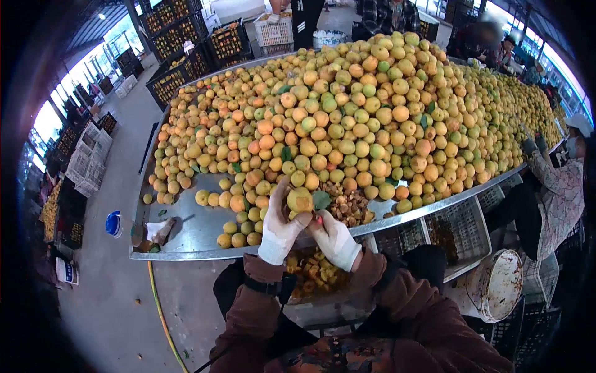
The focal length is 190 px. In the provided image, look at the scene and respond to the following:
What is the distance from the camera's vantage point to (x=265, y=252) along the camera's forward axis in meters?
0.329

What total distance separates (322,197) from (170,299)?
43.59 inches

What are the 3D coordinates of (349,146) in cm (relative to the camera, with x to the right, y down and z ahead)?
(11.2, -9.3, 51.4)

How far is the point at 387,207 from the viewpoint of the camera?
0.523m

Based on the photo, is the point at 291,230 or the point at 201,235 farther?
the point at 201,235

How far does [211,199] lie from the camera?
538 mm

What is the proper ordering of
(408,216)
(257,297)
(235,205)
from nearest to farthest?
(257,297)
(408,216)
(235,205)

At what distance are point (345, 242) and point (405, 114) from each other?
0.409m

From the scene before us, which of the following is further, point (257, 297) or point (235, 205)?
point (235, 205)

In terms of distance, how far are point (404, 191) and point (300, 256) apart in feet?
1.746

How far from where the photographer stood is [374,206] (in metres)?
0.530

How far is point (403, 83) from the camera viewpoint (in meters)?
0.458

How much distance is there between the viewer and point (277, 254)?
1.074 feet

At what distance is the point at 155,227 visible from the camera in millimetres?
486

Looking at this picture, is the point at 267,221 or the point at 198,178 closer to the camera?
the point at 267,221

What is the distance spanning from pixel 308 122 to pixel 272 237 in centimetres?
34.3

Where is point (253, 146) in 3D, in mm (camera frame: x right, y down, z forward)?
(-174, -106, 575)

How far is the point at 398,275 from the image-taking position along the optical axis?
308mm

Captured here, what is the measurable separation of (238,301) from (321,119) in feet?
1.669

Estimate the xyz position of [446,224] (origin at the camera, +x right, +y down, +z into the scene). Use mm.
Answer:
(779, 249, 859)

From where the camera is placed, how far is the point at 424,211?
0.456 metres

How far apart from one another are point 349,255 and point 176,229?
58.0cm

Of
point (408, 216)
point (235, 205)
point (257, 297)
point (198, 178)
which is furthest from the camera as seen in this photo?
point (198, 178)
